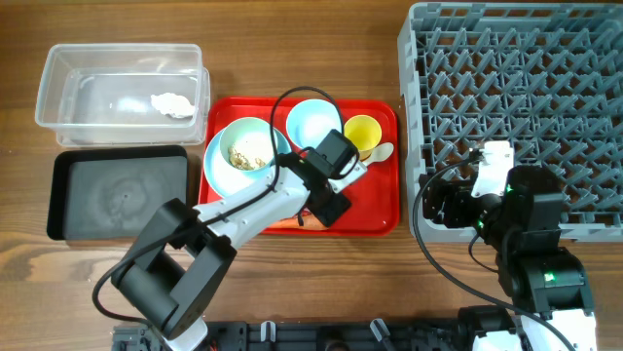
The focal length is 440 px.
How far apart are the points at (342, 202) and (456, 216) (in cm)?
21.1
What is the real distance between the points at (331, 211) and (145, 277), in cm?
39.1
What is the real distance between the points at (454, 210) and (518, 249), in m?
0.120
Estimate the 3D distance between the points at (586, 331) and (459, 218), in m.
0.219
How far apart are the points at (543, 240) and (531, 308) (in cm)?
8.7
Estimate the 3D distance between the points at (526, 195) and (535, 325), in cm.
14.4
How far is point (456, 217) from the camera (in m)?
0.645
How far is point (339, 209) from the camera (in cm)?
78.6
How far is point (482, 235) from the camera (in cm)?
61.1
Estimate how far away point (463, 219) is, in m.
0.651
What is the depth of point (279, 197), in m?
0.557
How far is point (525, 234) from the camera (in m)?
0.522
